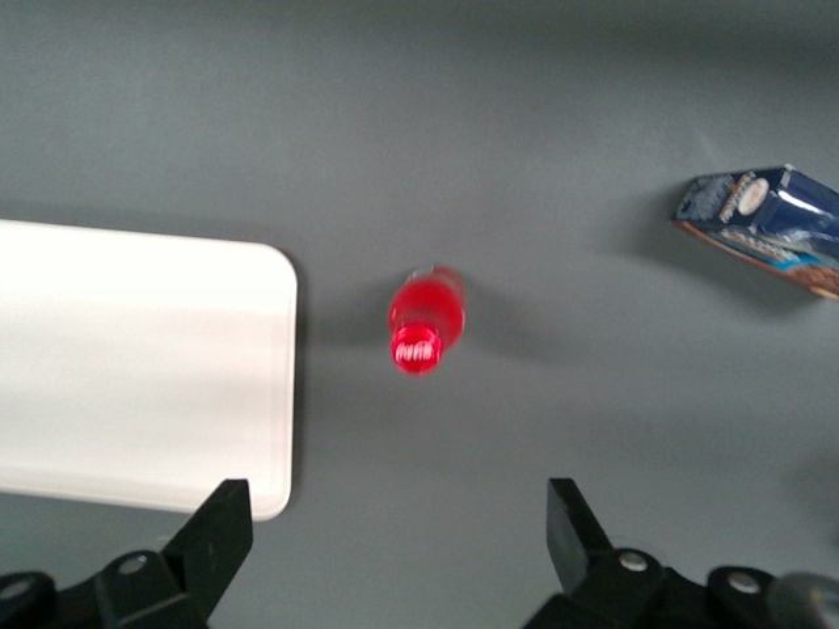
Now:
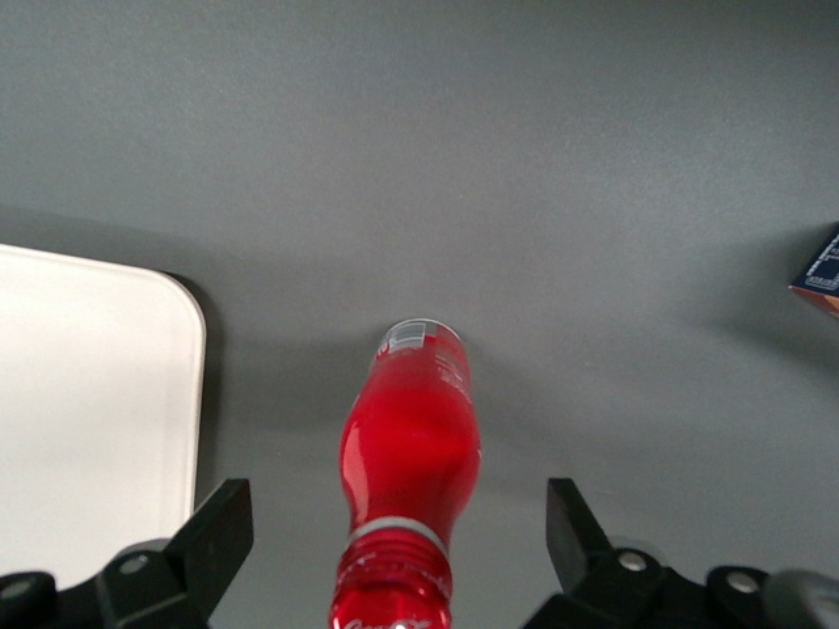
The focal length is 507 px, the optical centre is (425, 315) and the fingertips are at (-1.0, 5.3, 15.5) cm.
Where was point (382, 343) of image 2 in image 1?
[408, 280]
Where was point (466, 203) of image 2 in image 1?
[453, 186]
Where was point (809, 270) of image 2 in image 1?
[678, 209]
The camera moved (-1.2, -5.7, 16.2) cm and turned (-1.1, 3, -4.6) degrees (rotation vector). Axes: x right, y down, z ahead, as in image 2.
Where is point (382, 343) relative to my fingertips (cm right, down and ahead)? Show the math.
Match in image 1: (408, 280)
Lens distortion: small
Corrected for the turn = (408, 280) rotated by (1.1, -3, 4.6) degrees = (385, 268)
Shift in y = 268 - 343 = -75 px
Pixels from centre = 268 - 315 = -47 px
Depth = (focal length × move down - pixels from centre × move ahead) / shift = (507 × (-5.7) - (-47) × 16.2) / (-75) = (-2889.9 - (-761.4)) / (-75) = -2128.5 / (-75) = 28.4 cm
Right of the camera = (x - centre x) × depth / focal length = (382 - 425) × 28.4 / 507 = -2.4 cm
Down from the camera = (y - centre y) × depth / focal length = (343 - 315) × 28.4 / 507 = 1.6 cm
From the fingertips = (right, down, depth) - fingertips = (-2.4, 1.6, 28.4) - (-1.0, 5.3, 15.5) = (-1.4, -3.7, 12.9) cm
If I closed now, would that point be between the fingertips? no
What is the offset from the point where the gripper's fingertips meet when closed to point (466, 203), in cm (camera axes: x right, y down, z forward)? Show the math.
Match in image 1: (453, 186)
Lens distortion: small
Corrected for the turn = (453, 186) rotated by (1.1, -3, 4.6) degrees = (437, 177)
Shift in x = 437 - 466 = -29 px
Pixels from centre = 437 - 425 = 12 px
Depth = (focal length × move right - pixels from centre × move ahead) / shift = (507 × (-1.2) - 12 × 16.2) / (-29) = (-608.4 - 194.4) / (-29) = -802.8 / (-29) = 27.7 cm
Right of the camera = (x - centre x) × depth / focal length = (466 - 425) × 27.7 / 507 = 2.2 cm
Down from the camera = (y - centre y) × depth / focal length = (203 - 315) × 27.7 / 507 = -6.1 cm
From the fingertips = (right, down, depth) - fingertips = (2.2, -6.1, 27.7) - (-1.0, 5.3, 15.5) = (3.2, -11.4, 12.2) cm
If I closed now, would that point be between the fingertips? no
